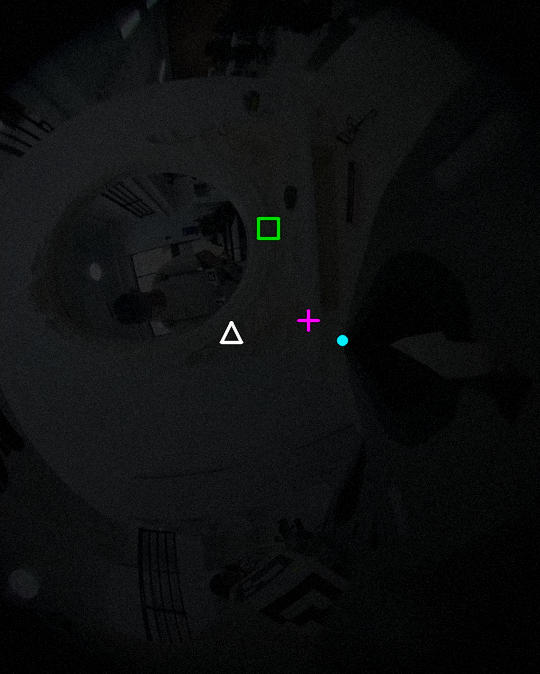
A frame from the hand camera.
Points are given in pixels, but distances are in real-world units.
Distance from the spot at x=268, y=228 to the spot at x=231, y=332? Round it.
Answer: 11 in
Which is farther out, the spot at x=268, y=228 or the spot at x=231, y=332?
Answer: the spot at x=231, y=332
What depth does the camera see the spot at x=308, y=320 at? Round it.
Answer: 15 in
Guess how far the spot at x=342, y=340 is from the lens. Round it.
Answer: 15 in
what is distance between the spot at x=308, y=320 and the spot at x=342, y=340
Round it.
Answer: 4 in
